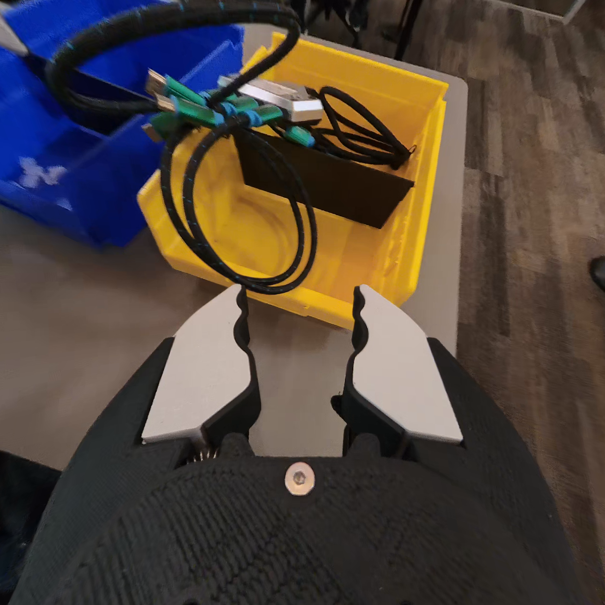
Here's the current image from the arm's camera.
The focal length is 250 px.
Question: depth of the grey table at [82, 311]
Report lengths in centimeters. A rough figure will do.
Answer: 25 cm

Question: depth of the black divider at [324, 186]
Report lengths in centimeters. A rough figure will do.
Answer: 28 cm

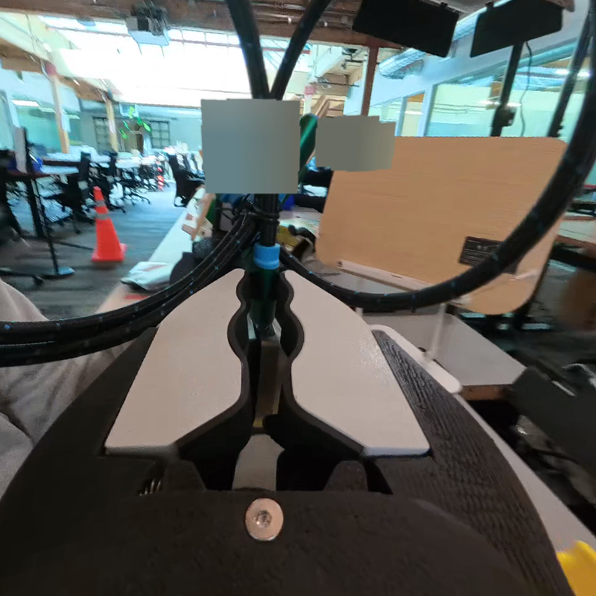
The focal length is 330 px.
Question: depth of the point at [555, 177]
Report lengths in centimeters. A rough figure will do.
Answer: 8 cm

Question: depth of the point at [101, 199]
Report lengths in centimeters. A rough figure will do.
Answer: 298 cm

